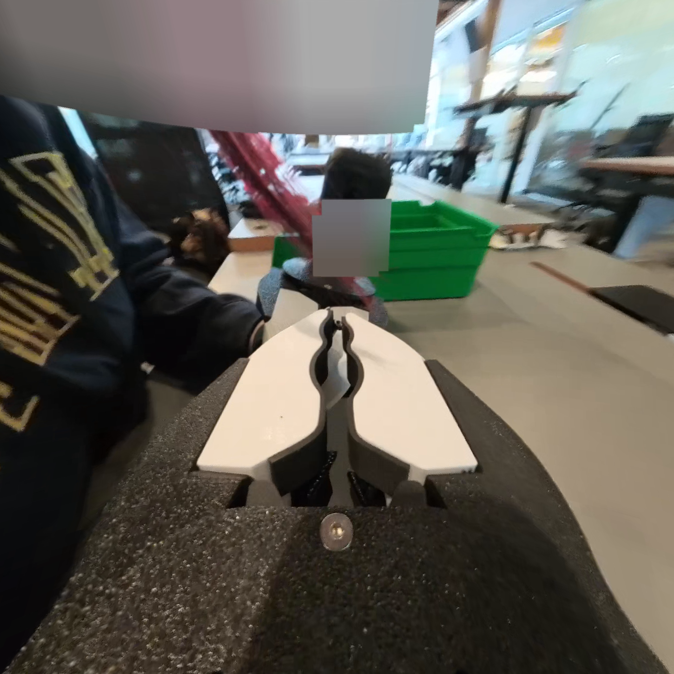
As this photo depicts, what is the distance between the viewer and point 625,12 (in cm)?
344.5

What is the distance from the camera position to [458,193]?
104.8 centimetres

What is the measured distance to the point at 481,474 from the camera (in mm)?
62

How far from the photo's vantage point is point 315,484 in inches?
7.68

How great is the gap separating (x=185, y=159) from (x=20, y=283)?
4.470 ft

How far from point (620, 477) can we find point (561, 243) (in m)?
0.57

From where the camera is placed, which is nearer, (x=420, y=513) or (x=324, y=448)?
(x=420, y=513)

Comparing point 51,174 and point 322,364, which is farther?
point 51,174

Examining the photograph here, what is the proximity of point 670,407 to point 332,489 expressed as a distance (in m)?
0.30

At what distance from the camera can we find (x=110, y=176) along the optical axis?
1013 mm

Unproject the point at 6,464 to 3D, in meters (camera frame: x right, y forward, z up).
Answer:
(-0.133, 0.114, -0.051)

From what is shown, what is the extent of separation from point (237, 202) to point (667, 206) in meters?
3.06

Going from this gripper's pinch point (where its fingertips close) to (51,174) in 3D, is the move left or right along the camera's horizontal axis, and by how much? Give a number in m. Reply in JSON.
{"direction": "left", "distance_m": 0.178}

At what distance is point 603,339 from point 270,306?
386 mm

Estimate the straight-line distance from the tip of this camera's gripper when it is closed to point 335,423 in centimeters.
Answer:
12.6

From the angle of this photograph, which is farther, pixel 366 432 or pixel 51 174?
pixel 51 174

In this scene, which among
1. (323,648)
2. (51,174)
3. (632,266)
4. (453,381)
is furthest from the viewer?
(632,266)

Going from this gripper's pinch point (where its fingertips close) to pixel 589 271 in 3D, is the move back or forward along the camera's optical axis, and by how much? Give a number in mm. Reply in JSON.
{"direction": "forward", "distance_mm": 350}

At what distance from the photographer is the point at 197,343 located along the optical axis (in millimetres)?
277

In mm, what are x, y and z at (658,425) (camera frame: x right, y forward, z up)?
(261, 230, -72)

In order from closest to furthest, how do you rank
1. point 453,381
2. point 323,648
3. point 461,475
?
point 323,648 < point 461,475 < point 453,381

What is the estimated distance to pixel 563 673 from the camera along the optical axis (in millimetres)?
35

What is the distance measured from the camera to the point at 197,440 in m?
0.07

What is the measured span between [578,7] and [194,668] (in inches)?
263.17

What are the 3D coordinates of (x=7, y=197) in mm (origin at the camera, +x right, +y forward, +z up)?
(-172, 147, 73)

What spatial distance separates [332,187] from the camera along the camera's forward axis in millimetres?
189

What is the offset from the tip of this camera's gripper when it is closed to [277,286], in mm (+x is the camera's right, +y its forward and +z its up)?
(-41, 50, 25)
